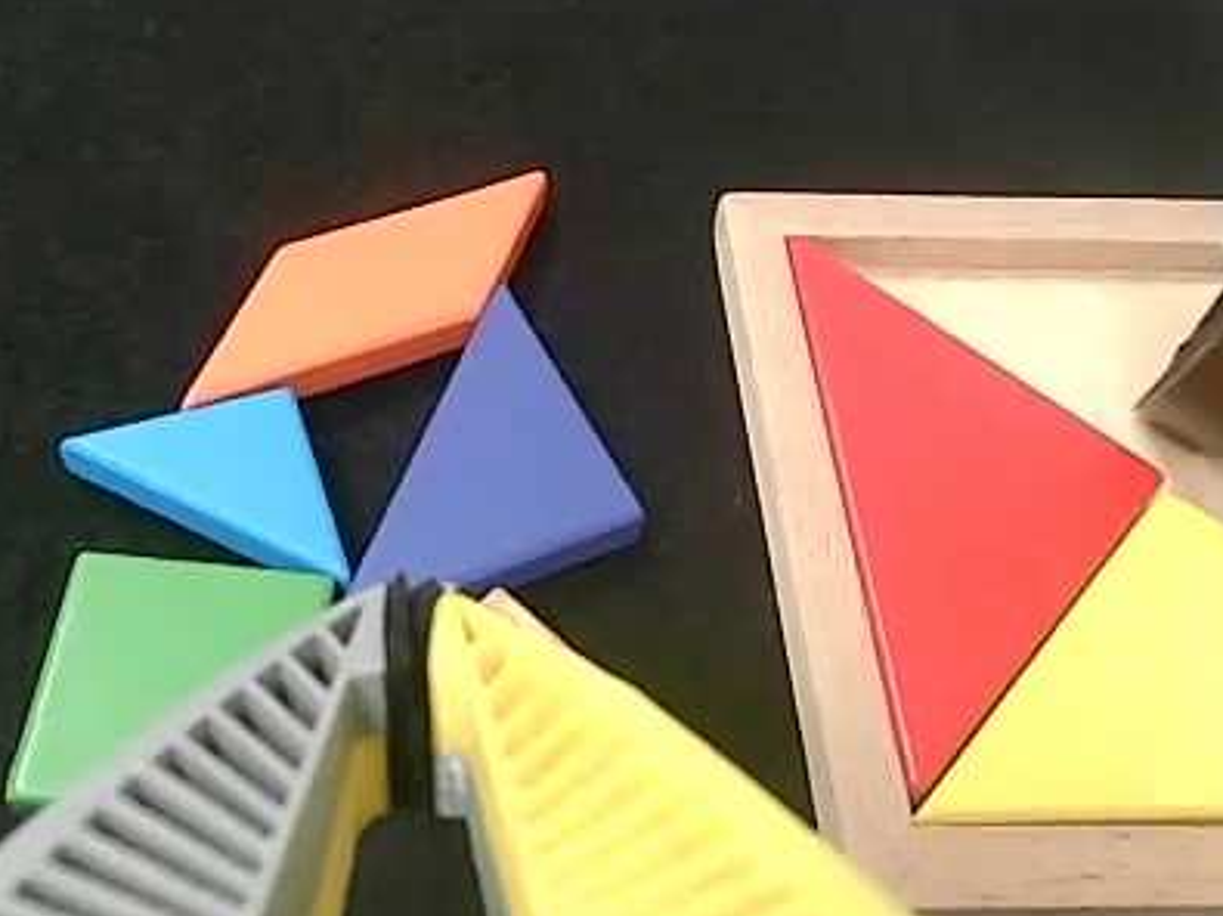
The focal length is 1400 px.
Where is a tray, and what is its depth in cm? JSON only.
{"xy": [809, 505], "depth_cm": 19.6}
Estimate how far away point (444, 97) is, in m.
0.25
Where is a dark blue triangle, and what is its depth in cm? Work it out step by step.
Position in the image: (506, 456)
Edges: (424, 434), (632, 538)
Size in the image = sqrt((632 - 424)**2 + (538 - 434)**2) = 233 px
True size ~ 3.2 cm
Distance = focal length * true size / size in the image = 1400 * 3.2 / 233 = 19.2 cm
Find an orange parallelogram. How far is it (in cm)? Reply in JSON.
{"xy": [373, 286], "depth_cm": 21.4}
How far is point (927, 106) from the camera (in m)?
0.26
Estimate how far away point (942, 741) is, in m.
0.18
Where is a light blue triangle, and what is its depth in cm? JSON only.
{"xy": [218, 478], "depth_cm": 19.1}
